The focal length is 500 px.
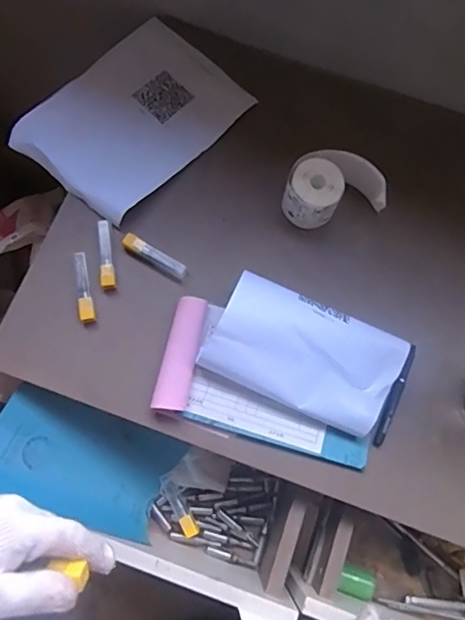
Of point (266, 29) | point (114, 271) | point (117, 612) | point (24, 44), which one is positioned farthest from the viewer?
point (24, 44)

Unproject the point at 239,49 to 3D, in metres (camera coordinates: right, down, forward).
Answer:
(0.009, -0.366, 0.697)

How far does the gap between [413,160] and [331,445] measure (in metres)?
0.399

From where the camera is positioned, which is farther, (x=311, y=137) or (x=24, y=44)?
(x=24, y=44)

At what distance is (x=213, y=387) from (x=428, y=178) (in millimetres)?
408

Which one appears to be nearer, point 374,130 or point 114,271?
point 114,271

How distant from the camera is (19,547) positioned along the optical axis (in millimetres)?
340

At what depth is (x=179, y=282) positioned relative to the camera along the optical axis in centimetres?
63.1

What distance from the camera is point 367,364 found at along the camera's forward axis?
55.7 centimetres

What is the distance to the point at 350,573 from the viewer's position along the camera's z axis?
25.83 inches

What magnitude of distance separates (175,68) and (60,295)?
0.368 metres

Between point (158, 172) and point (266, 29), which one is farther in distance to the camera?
point (266, 29)

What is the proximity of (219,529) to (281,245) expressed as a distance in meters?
0.393

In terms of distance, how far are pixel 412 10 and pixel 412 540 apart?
2.319ft

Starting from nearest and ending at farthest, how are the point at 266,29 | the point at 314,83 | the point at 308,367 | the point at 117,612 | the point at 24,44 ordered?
the point at 308,367
the point at 314,83
the point at 266,29
the point at 117,612
the point at 24,44

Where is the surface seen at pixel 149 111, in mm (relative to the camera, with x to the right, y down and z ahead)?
(-117, -278, 696)

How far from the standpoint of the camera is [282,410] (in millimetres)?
581

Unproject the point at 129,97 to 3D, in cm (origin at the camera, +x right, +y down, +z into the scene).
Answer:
(-14.4, -29.6, 69.4)

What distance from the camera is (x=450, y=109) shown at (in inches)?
28.03

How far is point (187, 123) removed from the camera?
2.274ft

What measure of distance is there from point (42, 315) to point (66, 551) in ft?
1.026

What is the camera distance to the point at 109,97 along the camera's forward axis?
686 millimetres

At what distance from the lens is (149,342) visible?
60.7cm
